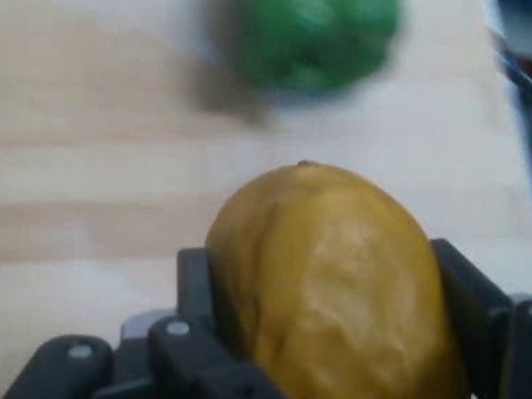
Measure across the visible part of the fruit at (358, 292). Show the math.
True span ≈ 4.1 cm
Opposite edges: (234, 324), (439, 273)
Apparent span = √((439 - 234)² + (324 - 273)²) = 211 px
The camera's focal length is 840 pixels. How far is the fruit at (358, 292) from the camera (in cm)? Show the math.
Distance = focal length · true span / apparent span = 840 · 4.1 / 211 = 16.3 cm
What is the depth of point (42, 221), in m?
0.34
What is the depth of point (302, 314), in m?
0.15
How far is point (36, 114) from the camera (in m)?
0.35
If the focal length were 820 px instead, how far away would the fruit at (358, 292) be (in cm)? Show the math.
Distance = focal length · true span / apparent span = 820 · 4.1 / 211 = 15.9 cm
